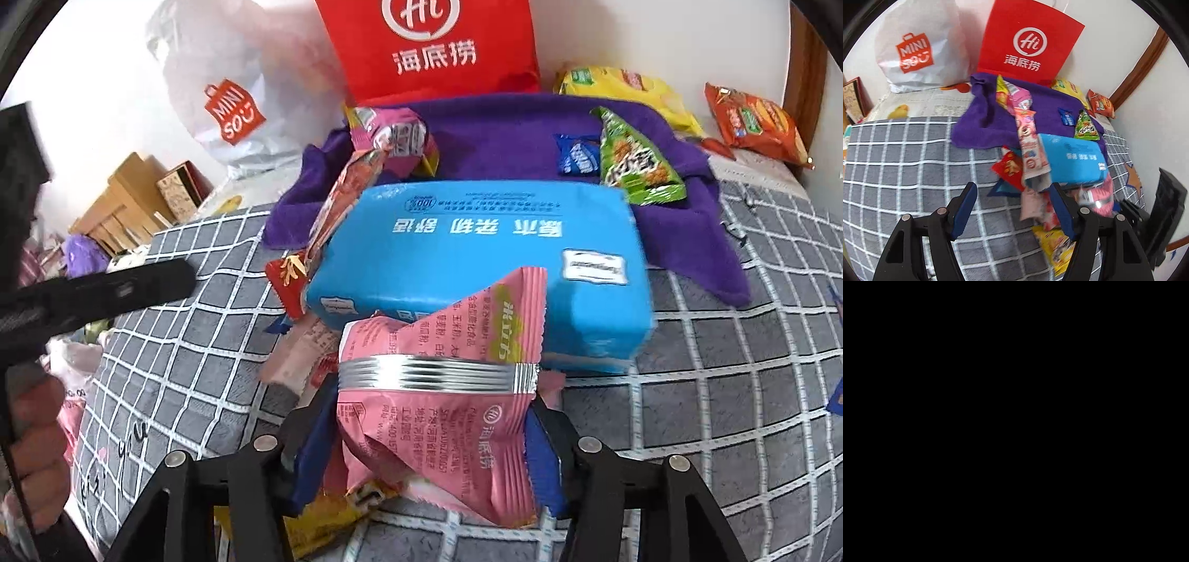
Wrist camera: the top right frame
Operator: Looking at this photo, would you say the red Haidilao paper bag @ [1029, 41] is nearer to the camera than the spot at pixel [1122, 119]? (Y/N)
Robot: Y
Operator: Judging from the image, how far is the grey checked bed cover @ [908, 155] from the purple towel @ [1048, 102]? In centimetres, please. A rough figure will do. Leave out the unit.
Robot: 37
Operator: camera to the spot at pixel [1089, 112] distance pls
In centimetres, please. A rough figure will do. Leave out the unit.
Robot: 47
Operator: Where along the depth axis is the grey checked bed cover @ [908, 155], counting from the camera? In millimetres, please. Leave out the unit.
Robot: 168
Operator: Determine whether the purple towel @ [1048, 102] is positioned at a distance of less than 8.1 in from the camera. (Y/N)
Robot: N
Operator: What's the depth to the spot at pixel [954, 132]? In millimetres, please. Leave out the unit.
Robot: 206
